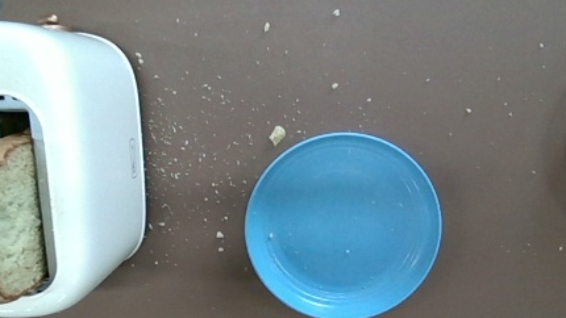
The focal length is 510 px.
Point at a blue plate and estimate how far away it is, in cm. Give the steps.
Location: (342, 221)
Endpoints: (245, 226), (441, 226)
Size in the image = 441 - 245 = 196 px
Actual size ≈ 19.8 cm
Depth = focal length * actual size / size in the image = 510 * 19.8 / 196 = 51.5 cm
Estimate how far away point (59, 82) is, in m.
0.357
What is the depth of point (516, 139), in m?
0.516
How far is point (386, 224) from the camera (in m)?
0.531
